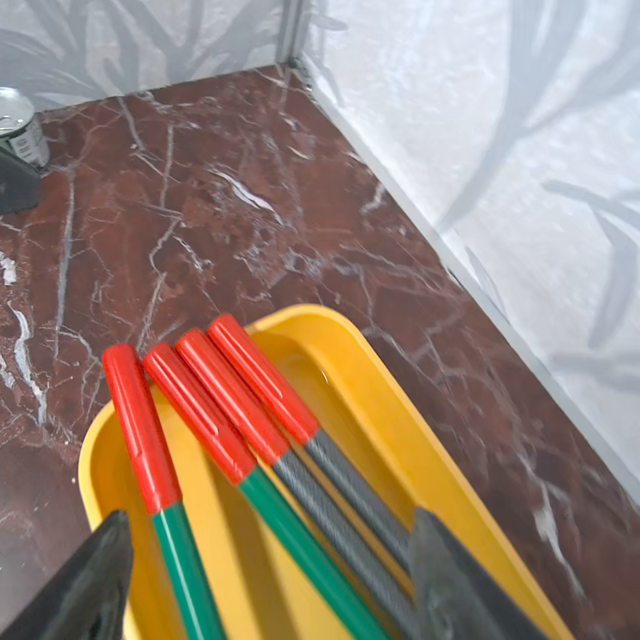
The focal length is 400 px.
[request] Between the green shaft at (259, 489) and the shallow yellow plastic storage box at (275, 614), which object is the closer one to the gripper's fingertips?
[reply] The green shaft
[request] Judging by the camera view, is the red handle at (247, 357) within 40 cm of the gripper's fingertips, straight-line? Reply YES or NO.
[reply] YES
